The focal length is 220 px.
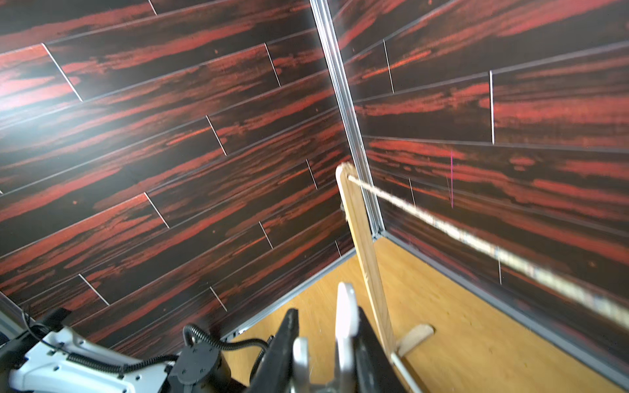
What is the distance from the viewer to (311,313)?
0.696 meters

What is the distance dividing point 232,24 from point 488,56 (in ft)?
2.004

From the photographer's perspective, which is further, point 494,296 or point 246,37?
point 246,37

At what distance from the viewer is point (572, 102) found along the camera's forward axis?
0.944 ft

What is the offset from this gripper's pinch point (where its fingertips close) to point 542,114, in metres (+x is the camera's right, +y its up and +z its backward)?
(0.325, 0.160, -0.223)

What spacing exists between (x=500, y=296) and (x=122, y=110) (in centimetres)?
103.9

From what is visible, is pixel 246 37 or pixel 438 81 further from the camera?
pixel 246 37

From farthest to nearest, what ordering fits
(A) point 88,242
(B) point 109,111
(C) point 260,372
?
(A) point 88,242, (B) point 109,111, (C) point 260,372

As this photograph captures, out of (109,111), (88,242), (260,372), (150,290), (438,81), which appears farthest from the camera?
(150,290)

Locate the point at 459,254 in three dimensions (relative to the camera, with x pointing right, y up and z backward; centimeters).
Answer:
(38.9, -15.3, -60.6)

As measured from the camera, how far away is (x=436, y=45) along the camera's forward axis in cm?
41.2

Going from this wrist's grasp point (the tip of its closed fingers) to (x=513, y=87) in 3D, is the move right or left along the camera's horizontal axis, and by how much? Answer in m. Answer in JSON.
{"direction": "right", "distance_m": 0.298}

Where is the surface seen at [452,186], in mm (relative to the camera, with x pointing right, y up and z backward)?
(317, 18, -519)

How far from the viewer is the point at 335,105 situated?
773mm

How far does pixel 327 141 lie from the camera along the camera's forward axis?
79.3 cm

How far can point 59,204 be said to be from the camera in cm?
54.4

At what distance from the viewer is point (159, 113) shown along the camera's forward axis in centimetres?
58.1

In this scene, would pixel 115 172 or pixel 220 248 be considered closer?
pixel 115 172

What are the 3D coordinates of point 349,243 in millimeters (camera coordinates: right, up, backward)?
(135, -195, -948)

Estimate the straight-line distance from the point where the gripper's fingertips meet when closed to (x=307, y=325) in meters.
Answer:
0.652

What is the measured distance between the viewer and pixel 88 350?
0.999ft

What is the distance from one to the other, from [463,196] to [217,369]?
56.3 cm

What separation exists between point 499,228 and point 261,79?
0.703 m

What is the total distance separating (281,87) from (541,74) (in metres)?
0.594

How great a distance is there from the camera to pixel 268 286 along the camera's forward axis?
837 millimetres

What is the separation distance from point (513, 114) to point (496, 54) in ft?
0.296

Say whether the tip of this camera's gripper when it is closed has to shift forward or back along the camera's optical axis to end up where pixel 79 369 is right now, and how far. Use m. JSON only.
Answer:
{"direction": "forward", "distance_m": 0.195}
